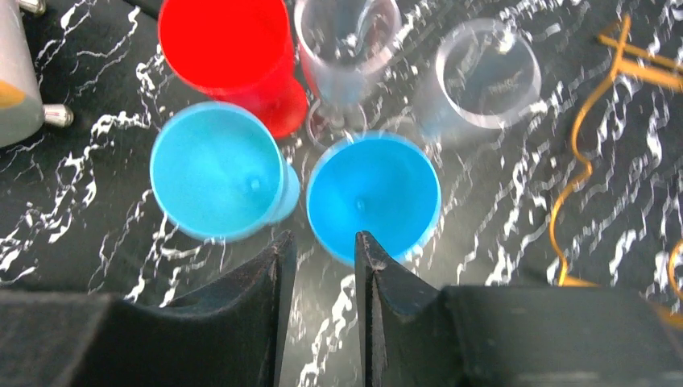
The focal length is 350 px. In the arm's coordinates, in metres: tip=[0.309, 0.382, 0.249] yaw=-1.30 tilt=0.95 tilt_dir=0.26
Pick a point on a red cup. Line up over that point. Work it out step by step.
Red cup: at (224, 36)
Going straight down, the gripper lands at: (327, 234)
Error right in the picture ~ -0.080 m
Error up in the picture ~ 0.152 m
Picture right, in the arm's axes = (cos(yaw), sin(yaw)) = (cos(-1.30), sin(-1.30)) = (0.267, -0.964)
Picture up, in the arm's axes = (-sin(yaw), cos(yaw)) = (0.964, 0.267)
Move = error right * picture right + error up * picture up = -0.080 * (0.267, -0.964) + 0.152 * (0.964, 0.267) = (0.125, 0.118) m
Goal = tip + move = (0.309, 0.382) + (0.125, 0.118) = (0.434, 0.500) m
Distance to move = sqrt(0.125**2 + 0.118**2) = 0.172 m
Lined up before the move (within 0.02 m)? 0.172 >= 0.02, so no
